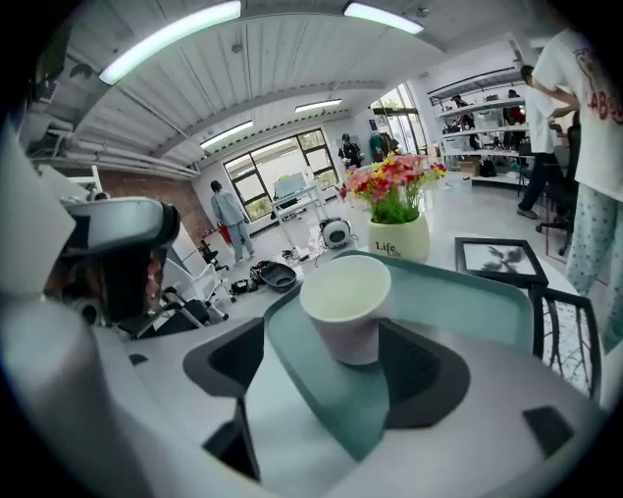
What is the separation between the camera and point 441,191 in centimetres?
205.6

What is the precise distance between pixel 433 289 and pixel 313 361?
187 millimetres

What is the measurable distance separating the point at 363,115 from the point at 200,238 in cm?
649.9

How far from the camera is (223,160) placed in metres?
3.687

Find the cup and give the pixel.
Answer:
[346, 300]

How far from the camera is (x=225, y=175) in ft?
12.686

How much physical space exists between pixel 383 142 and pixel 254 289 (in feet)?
18.910

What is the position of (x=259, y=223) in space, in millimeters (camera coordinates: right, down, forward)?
(-1649, -820, 4514)

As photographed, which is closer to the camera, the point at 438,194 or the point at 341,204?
the point at 438,194

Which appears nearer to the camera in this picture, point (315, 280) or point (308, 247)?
point (315, 280)

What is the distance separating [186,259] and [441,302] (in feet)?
8.065

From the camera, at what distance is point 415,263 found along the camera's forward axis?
21.0 centimetres

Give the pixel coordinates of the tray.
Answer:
[469,291]

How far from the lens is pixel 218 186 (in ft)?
7.379

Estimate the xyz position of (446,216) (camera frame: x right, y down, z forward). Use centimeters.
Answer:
(170.6, -41.0, 144.6)

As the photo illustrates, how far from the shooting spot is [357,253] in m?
0.311

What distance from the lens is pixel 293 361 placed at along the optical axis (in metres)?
0.162

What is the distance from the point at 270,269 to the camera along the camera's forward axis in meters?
1.654

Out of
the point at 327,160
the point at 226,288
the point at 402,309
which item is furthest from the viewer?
the point at 327,160
